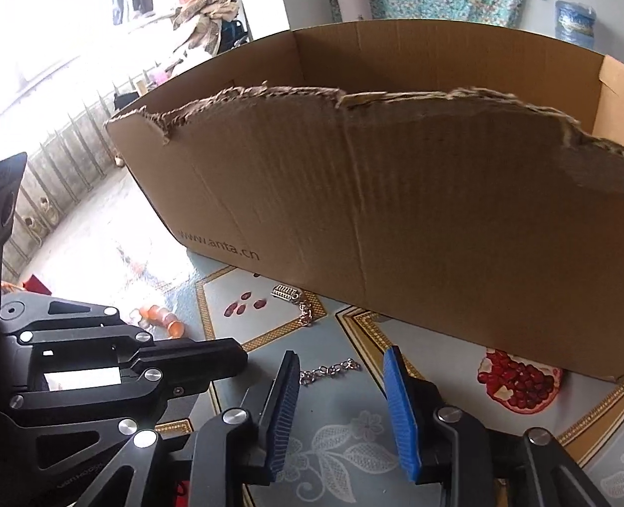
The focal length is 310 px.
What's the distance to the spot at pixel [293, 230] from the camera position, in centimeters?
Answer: Depth: 13.1 cm.
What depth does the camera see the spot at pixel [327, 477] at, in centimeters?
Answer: It's 10.2 cm away.
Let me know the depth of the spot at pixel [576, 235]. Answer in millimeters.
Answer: 60 mm, roughly.
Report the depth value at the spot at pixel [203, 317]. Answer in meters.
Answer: Roughly 0.176 m from the viewpoint.
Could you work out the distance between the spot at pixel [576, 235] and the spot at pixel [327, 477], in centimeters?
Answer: It comes to 12.6 cm.
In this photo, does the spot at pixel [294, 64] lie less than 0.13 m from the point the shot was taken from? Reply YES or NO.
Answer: NO.
